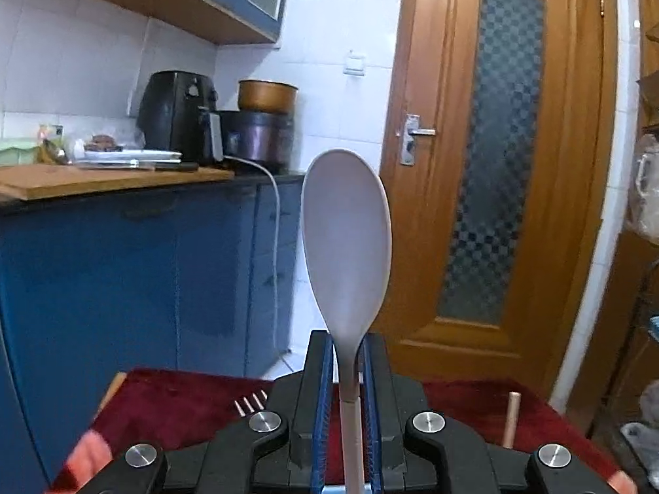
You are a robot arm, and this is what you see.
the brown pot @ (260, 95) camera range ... 135 centimeters
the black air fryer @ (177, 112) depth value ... 104 centimeters
